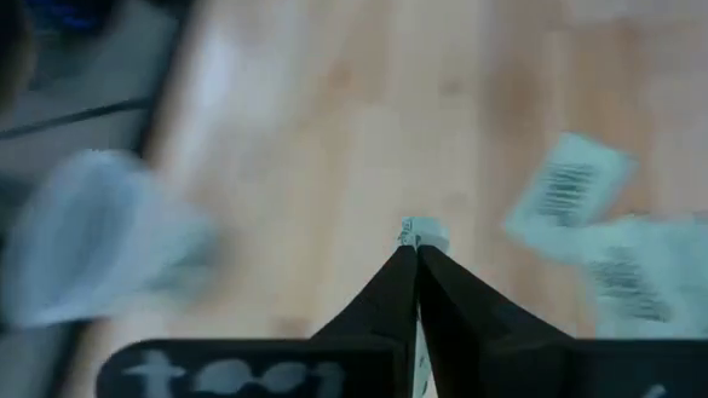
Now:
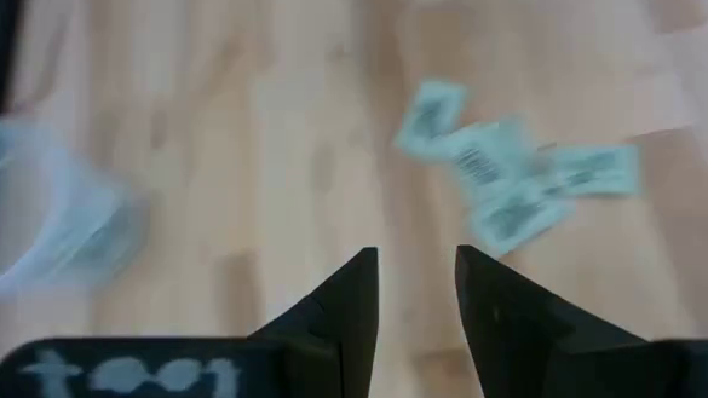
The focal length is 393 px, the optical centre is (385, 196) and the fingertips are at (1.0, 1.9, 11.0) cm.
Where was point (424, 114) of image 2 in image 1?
[556, 185]
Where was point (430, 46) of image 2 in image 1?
[586, 82]
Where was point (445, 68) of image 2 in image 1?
[604, 119]
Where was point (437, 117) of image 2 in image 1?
[576, 197]
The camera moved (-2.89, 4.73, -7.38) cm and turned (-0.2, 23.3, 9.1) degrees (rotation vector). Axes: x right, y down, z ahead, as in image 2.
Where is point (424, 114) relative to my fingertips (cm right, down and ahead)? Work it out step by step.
Same point in image 1: (556, 185)
Lens distortion: small
Corrected for the turn = (556, 185) rotated by (0.2, -23.3, -9.1) degrees = (384, 172)
Disparity in y = 172 - 114 = 58 px
Pixels from centre = 172 - 196 = -24 px
Depth = (focal length × move down - pixels from centre × move ahead) / disparity = (393 × 4.73 - (-24) × (-7.38)) / 58 = (1858.89 - 177.12) / 58 = 1681.77 / 58 = 29.0 cm
Right of the camera = (x - centre x) × depth / focal length = (424 - 385) × 29.0 / 393 = 2.9 cm
Down from the camera = (y - centre y) × depth / focal length = (114 - 196) × 29.0 / 393 = -6.1 cm
From the fingertips = (right, down, depth) - fingertips = (2.9, -6.1, 29.0) - (1.0, 1.9, 11.0) = (1.9, -8.0, 18.0) cm
Between the fingers? no
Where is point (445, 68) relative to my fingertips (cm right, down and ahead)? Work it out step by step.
Same point in image 1: (604, 119)
Lens distortion: small
Corrected for the turn = (604, 119) rotated by (0.2, -23.3, -9.1) degrees = (413, 109)
Disparity in y = 109 - 68 = 41 px
Pixels from centre = 109 - 196 = -87 px
Depth = (focal length × move down - pixels from centre × move ahead) / disparity = (393 × 4.73 - (-87) × (-7.38)) / 41 = (1858.89 - 642.06) / 41 = 1216.83 / 41 = 29.7 cm
Right of the camera = (x - centre x) × depth / focal length = (445 - 385) × 29.7 / 393 = 4.5 cm
Down from the camera = (y - centre y) × depth / focal length = (68 - 196) × 29.7 / 393 = -9.7 cm
From the fingertips = (right, down, depth) - fingertips = (4.5, -9.7, 29.7) - (1.0, 1.9, 11.0) = (3.5, -11.6, 18.7) cm
Between the fingers? no
